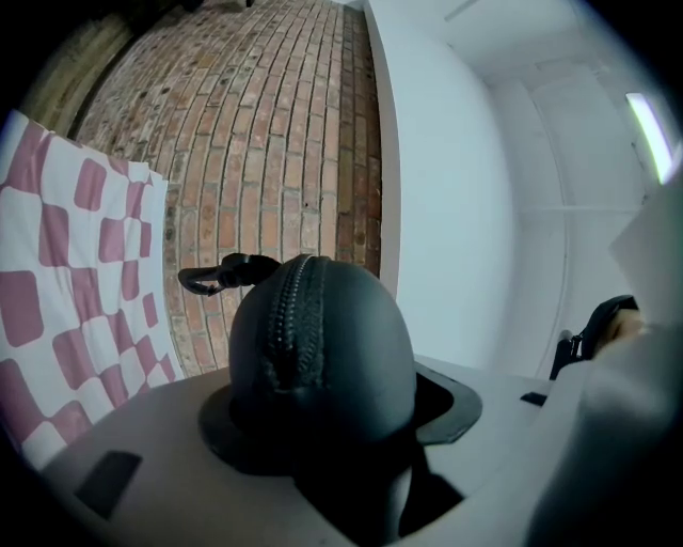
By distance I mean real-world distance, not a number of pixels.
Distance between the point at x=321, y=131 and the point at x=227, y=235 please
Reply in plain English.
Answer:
Going straight from the point at x=321, y=131 to the point at x=227, y=235 covers 462 millimeters.
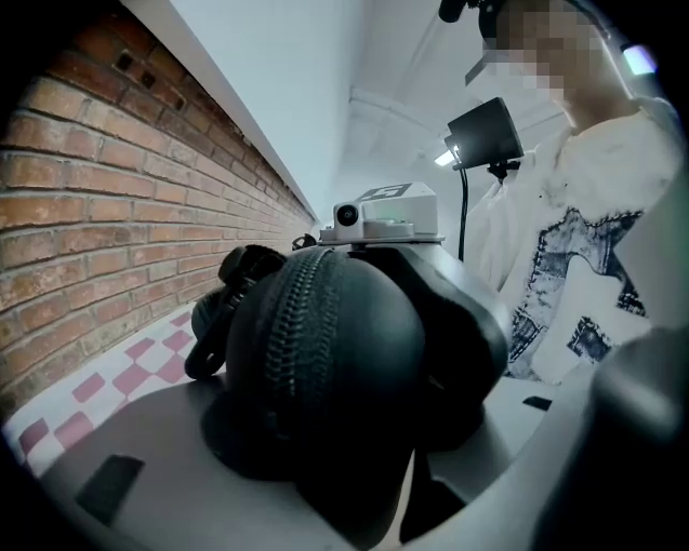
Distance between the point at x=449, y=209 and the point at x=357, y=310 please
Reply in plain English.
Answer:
Going straight from the point at x=449, y=209 to the point at x=357, y=310 covers 3149 millimeters.
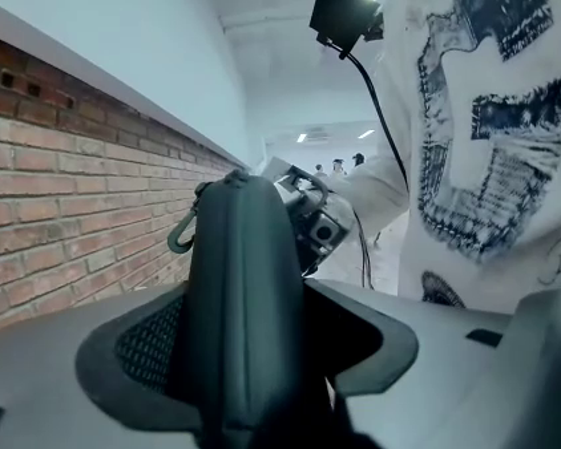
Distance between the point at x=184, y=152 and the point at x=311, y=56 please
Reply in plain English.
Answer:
Going straight from the point at x=184, y=152 to the point at x=311, y=56 covers 2316 millimeters.
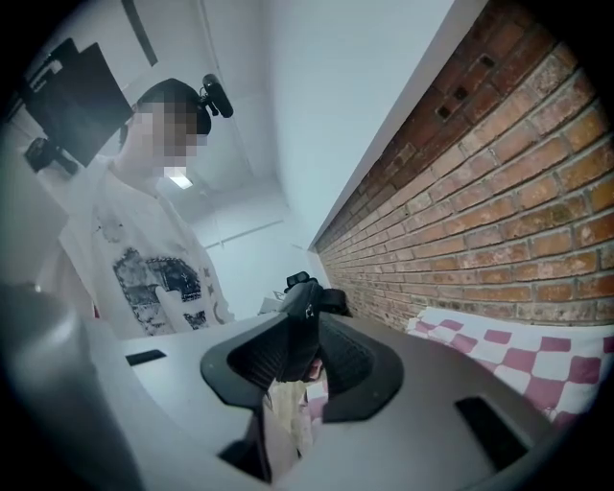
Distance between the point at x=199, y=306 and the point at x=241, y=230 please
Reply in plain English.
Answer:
Going straight from the point at x=199, y=306 to the point at x=241, y=230 covers 2756 millimeters.
